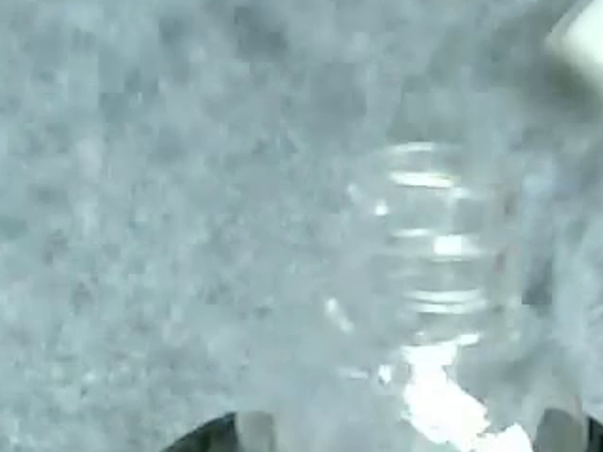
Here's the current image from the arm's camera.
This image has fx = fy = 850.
Input: Looking at this photo, what's the depth of the spot at [104, 365] in centimeters?
Output: 16.7 cm
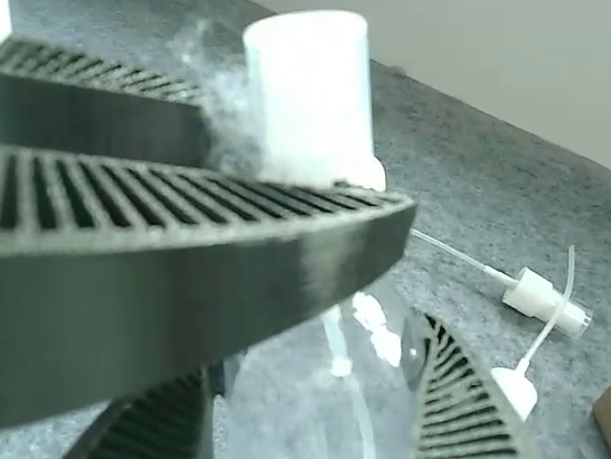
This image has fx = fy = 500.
Input: Looking at this photo, what's the depth of the spot at [429, 190] in centimeters?
Output: 35.0 cm
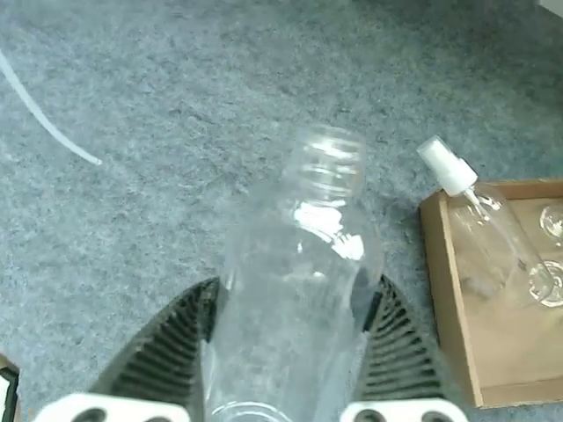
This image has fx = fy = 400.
Input: Looking at this photo, what's the depth of the box seen at [449, 298] in centimeters?
Output: 28.5 cm
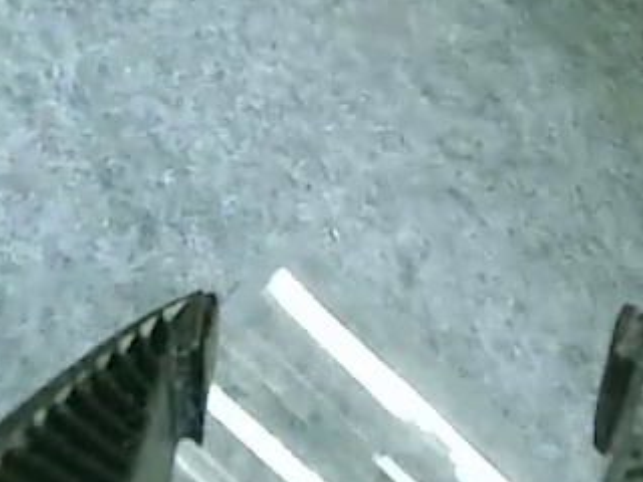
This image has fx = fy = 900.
Input: Looking at this photo, what's the depth of the spot at [149, 181] in centimeters?
Output: 18.3 cm
